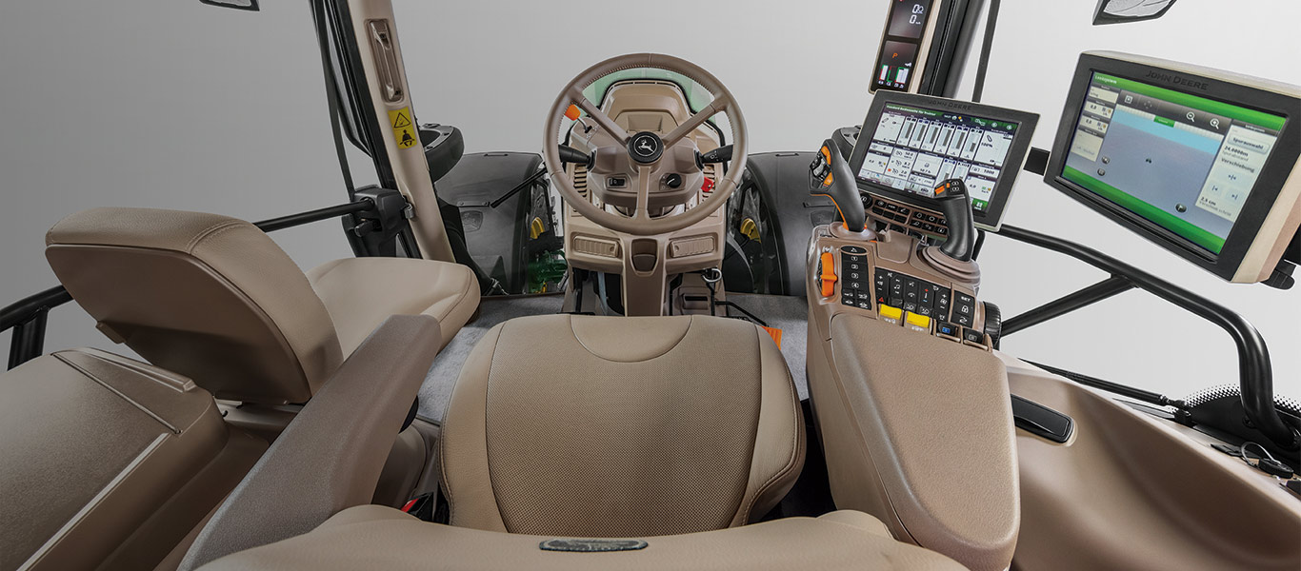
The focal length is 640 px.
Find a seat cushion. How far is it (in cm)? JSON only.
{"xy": [621, 426], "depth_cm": 77.7}
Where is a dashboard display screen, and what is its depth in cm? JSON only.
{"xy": [1169, 155], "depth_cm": 81.8}
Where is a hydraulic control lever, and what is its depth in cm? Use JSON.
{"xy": [958, 236], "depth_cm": 91.0}
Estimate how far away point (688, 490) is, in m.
0.717
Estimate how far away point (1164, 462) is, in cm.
76.4
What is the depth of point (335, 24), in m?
1.331
